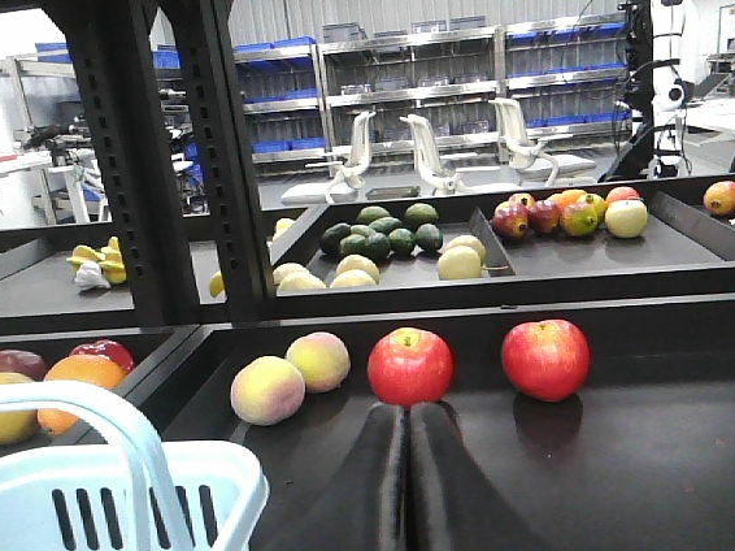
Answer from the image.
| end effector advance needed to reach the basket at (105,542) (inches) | 9.4 |
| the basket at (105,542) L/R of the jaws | left |
